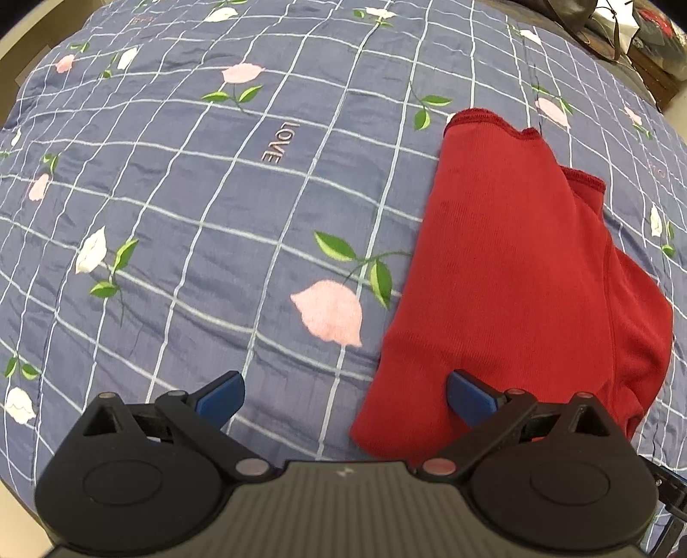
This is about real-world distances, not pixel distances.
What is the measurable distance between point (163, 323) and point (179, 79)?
0.315 metres

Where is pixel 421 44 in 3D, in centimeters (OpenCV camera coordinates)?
(9.6, -32.0, 29.9)

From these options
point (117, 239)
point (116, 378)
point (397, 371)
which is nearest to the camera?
point (397, 371)

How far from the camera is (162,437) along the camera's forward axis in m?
0.083

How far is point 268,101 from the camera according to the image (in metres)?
0.282

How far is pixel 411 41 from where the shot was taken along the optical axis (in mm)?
300

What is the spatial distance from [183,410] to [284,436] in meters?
0.137

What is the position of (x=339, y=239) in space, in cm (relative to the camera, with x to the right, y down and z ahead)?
(-0.4, -4.4, 23.9)

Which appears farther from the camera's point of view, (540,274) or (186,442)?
(540,274)

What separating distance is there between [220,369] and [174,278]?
8.3 centimetres

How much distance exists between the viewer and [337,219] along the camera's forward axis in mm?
244

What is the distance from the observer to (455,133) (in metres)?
0.213

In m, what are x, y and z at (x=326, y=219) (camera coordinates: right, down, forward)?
(-0.015, -0.062, 0.244)

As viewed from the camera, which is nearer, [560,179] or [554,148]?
[560,179]

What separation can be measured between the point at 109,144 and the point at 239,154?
0.191 meters

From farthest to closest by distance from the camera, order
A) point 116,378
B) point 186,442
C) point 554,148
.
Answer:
1. point 554,148
2. point 116,378
3. point 186,442

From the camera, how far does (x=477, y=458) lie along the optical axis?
6.3cm

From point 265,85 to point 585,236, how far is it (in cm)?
35.3

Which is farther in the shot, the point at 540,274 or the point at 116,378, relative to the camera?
the point at 116,378

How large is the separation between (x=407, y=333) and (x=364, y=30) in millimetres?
389

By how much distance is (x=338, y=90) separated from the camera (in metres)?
0.286

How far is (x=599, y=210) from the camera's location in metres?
0.224

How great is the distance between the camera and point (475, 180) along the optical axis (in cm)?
19.1
